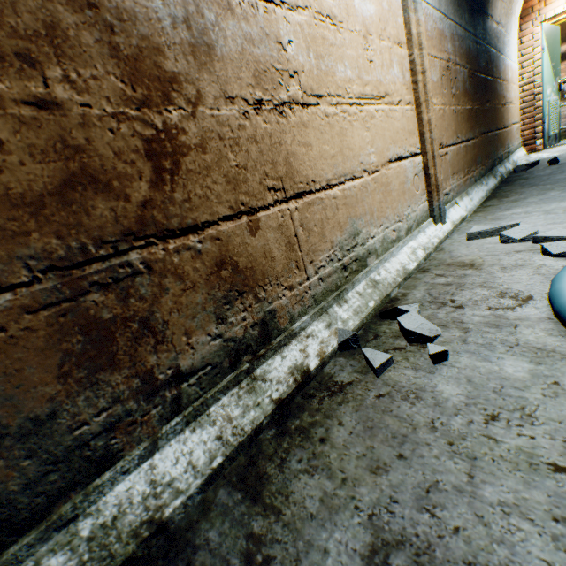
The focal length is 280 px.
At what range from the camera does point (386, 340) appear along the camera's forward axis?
1.11m

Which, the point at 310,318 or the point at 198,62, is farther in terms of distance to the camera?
the point at 310,318

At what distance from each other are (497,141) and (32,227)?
17.0 ft

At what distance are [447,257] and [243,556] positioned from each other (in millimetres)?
1748

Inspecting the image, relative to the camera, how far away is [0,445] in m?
0.53

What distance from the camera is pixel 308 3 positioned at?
3.67ft

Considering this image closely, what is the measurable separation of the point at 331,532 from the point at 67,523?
539mm

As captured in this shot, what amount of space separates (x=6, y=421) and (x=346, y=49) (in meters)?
1.75

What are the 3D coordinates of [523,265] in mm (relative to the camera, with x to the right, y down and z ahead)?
(1161, -83, 1363)

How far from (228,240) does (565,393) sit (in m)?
0.97

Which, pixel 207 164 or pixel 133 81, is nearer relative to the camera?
pixel 133 81

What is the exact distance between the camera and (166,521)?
0.65m

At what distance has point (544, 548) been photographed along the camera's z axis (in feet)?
1.49

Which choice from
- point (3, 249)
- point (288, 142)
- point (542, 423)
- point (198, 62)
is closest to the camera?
point (3, 249)

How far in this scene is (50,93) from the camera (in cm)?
57

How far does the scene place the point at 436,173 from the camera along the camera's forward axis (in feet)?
6.65

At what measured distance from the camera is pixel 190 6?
78 cm

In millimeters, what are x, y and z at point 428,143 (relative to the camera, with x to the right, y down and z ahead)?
(1008, -965, 1960)

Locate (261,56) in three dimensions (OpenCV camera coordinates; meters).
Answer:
(-0.07, -0.77, 0.96)

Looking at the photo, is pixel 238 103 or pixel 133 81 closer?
pixel 133 81

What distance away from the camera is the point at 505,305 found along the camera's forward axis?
3.62ft

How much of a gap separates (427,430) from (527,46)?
24.8ft

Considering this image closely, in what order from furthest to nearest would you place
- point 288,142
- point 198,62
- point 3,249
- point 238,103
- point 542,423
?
1. point 288,142
2. point 238,103
3. point 198,62
4. point 542,423
5. point 3,249
